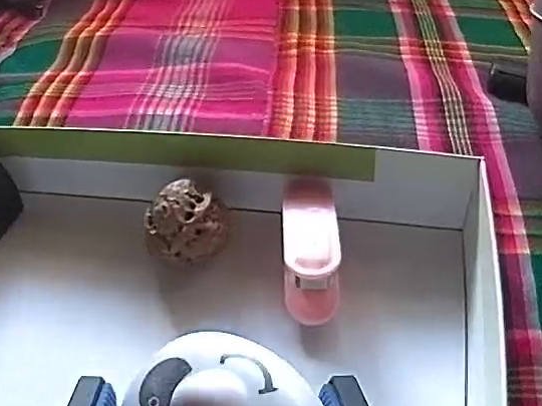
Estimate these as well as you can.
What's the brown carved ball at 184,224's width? 2.8 centimetres
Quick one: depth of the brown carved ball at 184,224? 20.3 centimetres
